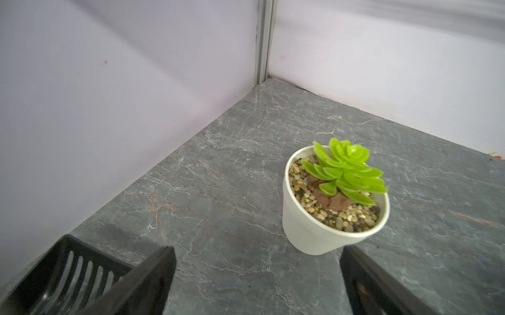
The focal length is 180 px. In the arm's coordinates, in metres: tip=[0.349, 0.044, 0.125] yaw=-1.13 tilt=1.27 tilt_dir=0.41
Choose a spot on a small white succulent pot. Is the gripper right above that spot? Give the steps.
Small white succulent pot: pixel (328, 221)
Where the gripper would land: (244, 297)
Offset right in the image ≈ 0.065 m
Offset up in the image ≈ 0.038 m
Image right, in the arm's axes = (cos(yaw), sin(yaw)) = (cos(-1.13), sin(-1.13)) = (0.427, -0.904)
Image up, in the arm's axes = (-sin(yaw), cos(yaw)) = (0.904, 0.427)
Move = offset right · image right + offset up · image up = 0.065 · (0.427, -0.904) + 0.038 · (0.904, 0.427) = (0.062, -0.043) m
New position = tip + move = (0.349, 0.044) + (0.062, -0.043) = (0.411, 0.001) m
Length of the move = √(0.062² + (-0.043)²) = 0.075 m
Lined up (within 0.02 m)? 0.075 ≥ 0.02, so no
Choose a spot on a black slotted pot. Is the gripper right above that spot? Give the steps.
Black slotted pot: pixel (68, 272)
Where the gripper would land: (244, 297)
Offset right in the image ≈ -0.161 m
Offset up in the image ≈ 0.013 m
Image right, in the arm's axes = (cos(yaw), sin(yaw)) = (cos(-1.13), sin(-1.13)) = (0.427, -0.904)
Image up, in the arm's axes = (-sin(yaw), cos(yaw)) = (0.904, 0.427)
Move = offset right · image right + offset up · image up = -0.161 · (0.427, -0.904) + 0.013 · (0.904, 0.427) = (-0.057, 0.151) m
New position = tip + move = (0.349, 0.044) + (-0.057, 0.151) = (0.292, 0.195) m
Length of the move = √((-0.057)² + 0.151²) = 0.161 m
Lined up (within 0.02 m)? 0.161 ≥ 0.02, so no
